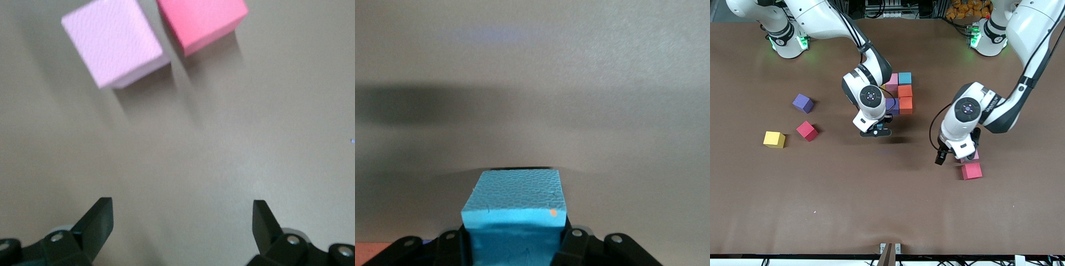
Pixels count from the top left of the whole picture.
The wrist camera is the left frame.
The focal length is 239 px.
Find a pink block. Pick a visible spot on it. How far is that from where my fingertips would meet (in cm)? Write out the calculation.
Where the fingertips would meet: pixel (183, 212), depth: about 16.4 cm
Pink block: pixel (116, 36), depth: about 18.6 cm
Forward = object depth - fingertip depth = 18.6 - 16.4 = 2.2 cm
Right of the fingertips: about -5.4 cm
Down from the fingertips: about -13.0 cm
Total distance = sqrt(forward^2 + right^2 + down^2) = sqrt(2.2^2 + (-5.4)^2 + (-13.0)^2) = 14.2 cm
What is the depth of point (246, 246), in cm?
28.5
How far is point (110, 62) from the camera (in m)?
0.19
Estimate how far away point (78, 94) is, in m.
0.25
